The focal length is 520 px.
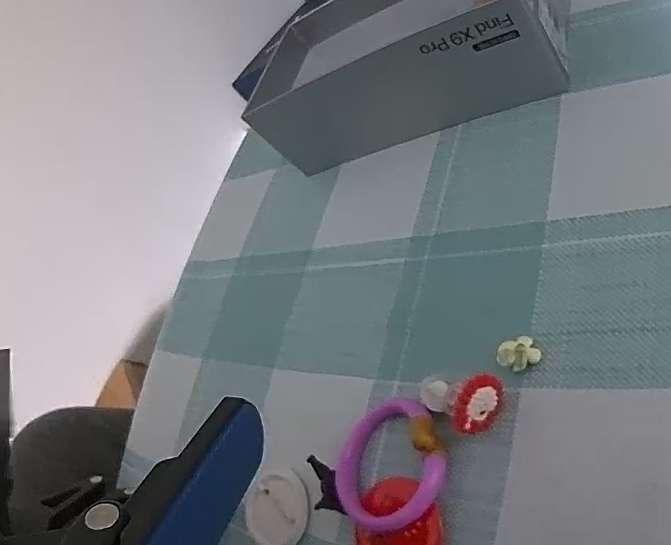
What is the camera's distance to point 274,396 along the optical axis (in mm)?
263

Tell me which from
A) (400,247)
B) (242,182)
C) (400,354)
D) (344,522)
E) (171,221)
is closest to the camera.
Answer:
(344,522)

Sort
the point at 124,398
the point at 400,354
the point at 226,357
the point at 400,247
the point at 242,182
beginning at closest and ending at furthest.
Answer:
the point at 400,354, the point at 400,247, the point at 226,357, the point at 242,182, the point at 124,398

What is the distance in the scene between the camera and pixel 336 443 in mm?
222

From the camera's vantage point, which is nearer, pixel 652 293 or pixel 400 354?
pixel 652 293

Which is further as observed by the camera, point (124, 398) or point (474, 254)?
point (124, 398)

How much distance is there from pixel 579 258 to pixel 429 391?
7.7 cm

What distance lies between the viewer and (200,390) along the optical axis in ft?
1.016

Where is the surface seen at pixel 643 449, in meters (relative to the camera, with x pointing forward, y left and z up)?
(0.134, -0.092, -0.057)

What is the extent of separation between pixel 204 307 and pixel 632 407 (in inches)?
11.01

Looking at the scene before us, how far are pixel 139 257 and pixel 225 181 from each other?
698 mm

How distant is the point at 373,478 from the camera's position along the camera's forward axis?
0.658 feet

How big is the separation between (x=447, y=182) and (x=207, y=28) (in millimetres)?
1068

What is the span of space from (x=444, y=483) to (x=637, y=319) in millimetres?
92

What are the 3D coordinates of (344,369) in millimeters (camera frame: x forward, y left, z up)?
(239, -3, -45)

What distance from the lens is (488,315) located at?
0.199m

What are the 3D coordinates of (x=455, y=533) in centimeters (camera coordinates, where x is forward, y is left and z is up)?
(16.6, -3.8, -9.4)

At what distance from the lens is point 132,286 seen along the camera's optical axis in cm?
103.2

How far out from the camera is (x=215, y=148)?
115.1 centimetres

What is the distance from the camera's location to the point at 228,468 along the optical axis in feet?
0.323

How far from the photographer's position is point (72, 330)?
3.081 ft

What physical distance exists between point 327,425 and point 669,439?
14.6 cm

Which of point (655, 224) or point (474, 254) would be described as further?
point (474, 254)
